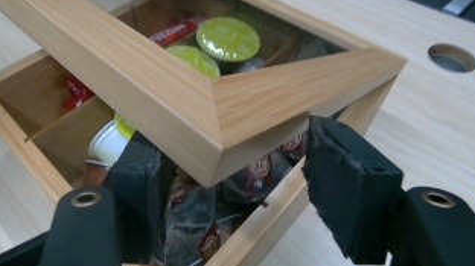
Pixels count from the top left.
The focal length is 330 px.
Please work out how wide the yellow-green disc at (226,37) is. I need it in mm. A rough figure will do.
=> 53 millimeters
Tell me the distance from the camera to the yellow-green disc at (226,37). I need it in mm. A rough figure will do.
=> 274 millimeters
